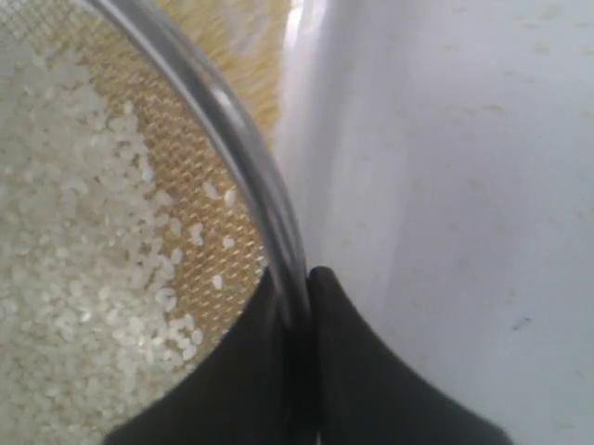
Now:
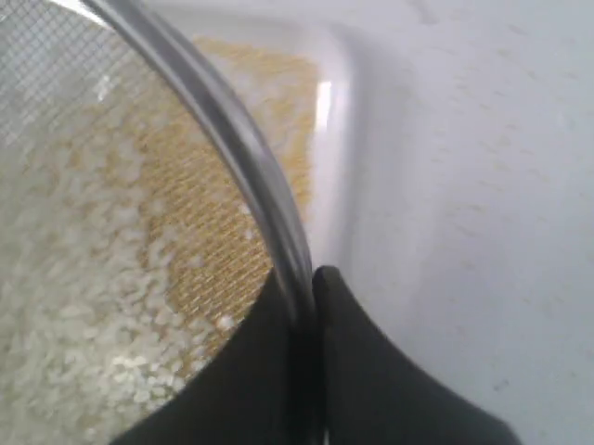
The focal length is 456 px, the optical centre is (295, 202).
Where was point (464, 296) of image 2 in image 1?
[488, 215]
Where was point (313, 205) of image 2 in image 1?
[284, 127]
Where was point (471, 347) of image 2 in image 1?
[503, 276]
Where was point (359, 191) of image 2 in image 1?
[339, 101]
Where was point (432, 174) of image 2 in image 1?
[430, 64]
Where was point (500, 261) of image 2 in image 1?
[533, 165]
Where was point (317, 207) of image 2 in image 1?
[289, 128]
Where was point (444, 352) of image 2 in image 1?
[468, 286]
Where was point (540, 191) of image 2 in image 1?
[581, 62]
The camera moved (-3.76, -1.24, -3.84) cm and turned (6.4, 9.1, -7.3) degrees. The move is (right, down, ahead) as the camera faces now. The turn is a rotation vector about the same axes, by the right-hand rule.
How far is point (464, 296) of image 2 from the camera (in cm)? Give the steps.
In image 1: (488, 215)
Lens distortion: small
Without the rotation = (488, 215) rotated by (-6.4, -9.1, 7.3) degrees = (403, 283)
Shift in x = 403 − 464 = -61 px
Pixels from centre = 403 − 295 = 108 px
Depth = (focal length × move right − pixels from centre × move ahead) ÷ shift = (456 × (-3.76) − 108 × (-3.84)) ÷ (-61) = (-1714.56 − (-414.72)) ÷ (-61) = -1299.84 ÷ (-61) = 21.3 cm
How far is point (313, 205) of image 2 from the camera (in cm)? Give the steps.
In image 1: (284, 127)
Lens distortion: small
Without the rotation = (284, 127) rotated by (-6.4, -9.1, 7.3) degrees = (218, 172)
Shift in x = 218 − 313 = -95 px
Pixels from centre = 218 − 295 = -77 px
Depth = (focal length × move right − pixels from centre × move ahead) ÷ shift = (456 × (-3.76) − (-77) × (-3.84)) ÷ (-95) = (-1714.56 − 295.68) ÷ (-95) = -2010.24 ÷ (-95) = 21.2 cm
